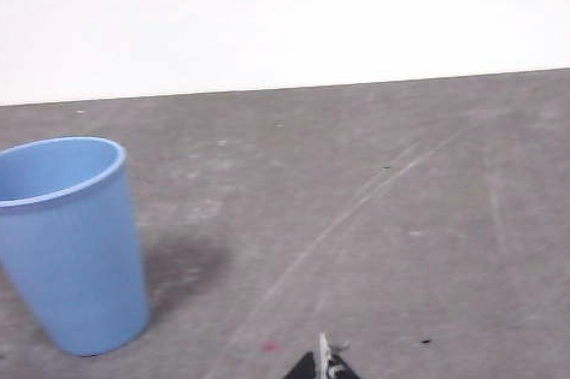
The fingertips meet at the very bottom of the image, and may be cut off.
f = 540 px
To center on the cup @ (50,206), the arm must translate left.
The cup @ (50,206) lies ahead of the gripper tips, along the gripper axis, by 13.1 centimetres.
